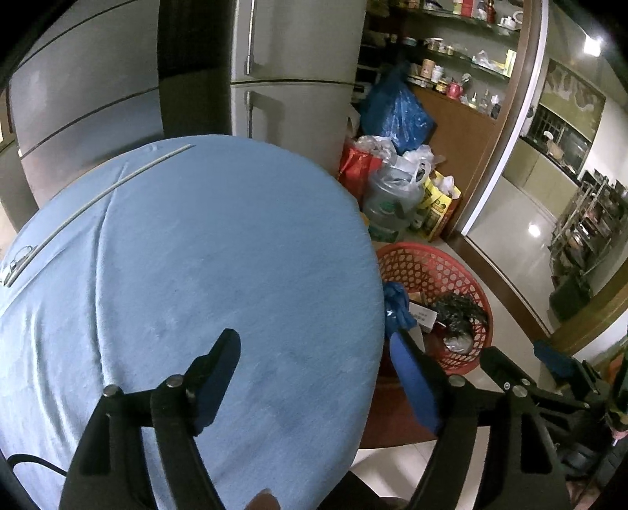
Comparing point (392, 81) with point (312, 333), the object at greater depth is point (392, 81).
Comparing point (341, 289) with point (165, 203), the object at greater depth is point (165, 203).
Comparing point (128, 213) with point (202, 397), the object at greater depth is point (128, 213).
